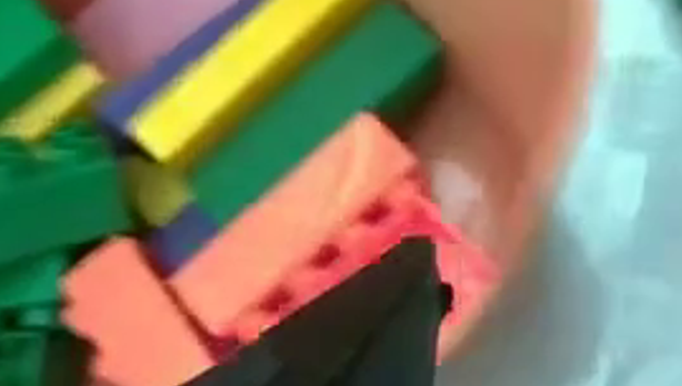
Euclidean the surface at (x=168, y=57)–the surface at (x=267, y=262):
3 inches
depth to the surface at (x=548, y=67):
6 inches
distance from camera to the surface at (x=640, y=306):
8 inches
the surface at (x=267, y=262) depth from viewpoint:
8 inches
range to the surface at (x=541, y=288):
9 inches
